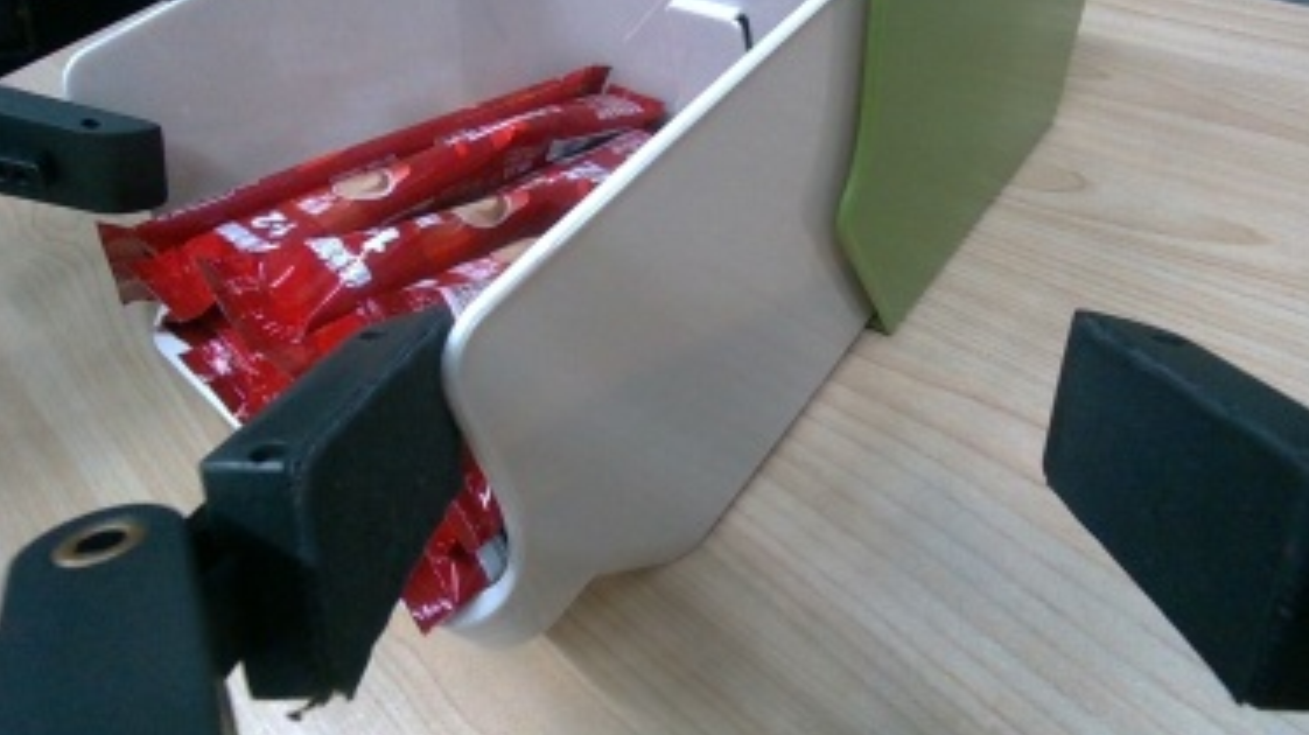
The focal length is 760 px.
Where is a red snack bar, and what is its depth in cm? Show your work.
Position in the image: (453, 169)
Edges: (155, 293), (632, 91)
Span in pixels = sqrt((632 - 155)^2 + (293 - 91)^2) = 518 px
Physical span ≈ 13.8 cm
Depth = focal length * physical span / span in pixels = 760 * 13.8 / 518 = 20.2 cm
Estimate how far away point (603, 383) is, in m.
0.108
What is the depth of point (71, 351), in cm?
26.8
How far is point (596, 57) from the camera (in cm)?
23.5
